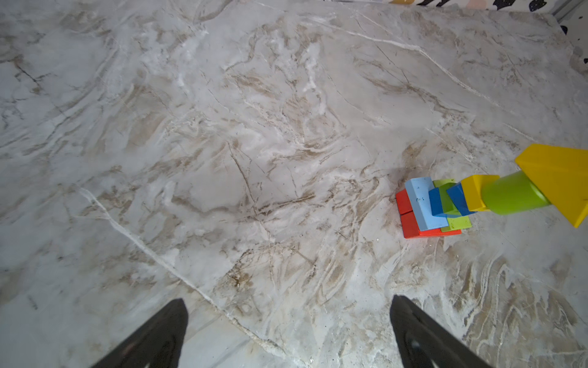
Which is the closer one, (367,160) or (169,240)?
(169,240)

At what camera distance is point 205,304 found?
230 mm

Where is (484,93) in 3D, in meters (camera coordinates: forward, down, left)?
(0.389, -0.175, -0.363)

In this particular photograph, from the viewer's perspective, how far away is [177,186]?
0.866 ft

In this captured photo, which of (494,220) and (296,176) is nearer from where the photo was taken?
(296,176)

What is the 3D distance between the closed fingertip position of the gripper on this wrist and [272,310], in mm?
162

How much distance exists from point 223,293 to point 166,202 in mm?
125

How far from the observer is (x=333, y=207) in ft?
0.929

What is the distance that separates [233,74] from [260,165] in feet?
0.501

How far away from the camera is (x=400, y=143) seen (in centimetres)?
33.0

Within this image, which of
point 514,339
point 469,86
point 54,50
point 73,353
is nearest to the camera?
point 73,353

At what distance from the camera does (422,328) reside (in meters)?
0.071

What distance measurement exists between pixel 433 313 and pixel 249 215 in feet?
0.845

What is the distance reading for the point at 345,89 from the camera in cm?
34.8

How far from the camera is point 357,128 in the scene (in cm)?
32.7

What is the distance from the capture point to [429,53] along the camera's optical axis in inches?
15.85

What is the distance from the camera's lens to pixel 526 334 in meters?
0.266

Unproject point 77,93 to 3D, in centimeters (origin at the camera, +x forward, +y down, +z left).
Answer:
(28.3, -12.8, 29.1)

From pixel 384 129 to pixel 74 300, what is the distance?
44.4 cm

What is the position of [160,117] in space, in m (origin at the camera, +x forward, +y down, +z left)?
(0.289, -0.098, 0.181)

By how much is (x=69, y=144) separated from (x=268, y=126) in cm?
25.3

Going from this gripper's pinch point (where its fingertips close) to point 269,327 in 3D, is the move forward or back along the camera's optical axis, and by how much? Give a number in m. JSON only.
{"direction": "forward", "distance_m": 0.137}

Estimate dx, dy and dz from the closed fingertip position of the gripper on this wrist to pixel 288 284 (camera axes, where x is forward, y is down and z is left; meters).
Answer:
(0.153, 0.050, 0.001)

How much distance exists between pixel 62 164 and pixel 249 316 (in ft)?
0.935

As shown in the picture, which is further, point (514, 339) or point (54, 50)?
point (54, 50)

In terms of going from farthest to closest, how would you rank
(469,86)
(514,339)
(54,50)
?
(469,86), (54,50), (514,339)

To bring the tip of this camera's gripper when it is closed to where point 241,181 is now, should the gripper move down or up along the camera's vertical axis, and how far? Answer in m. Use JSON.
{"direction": "up", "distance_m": 0.066}
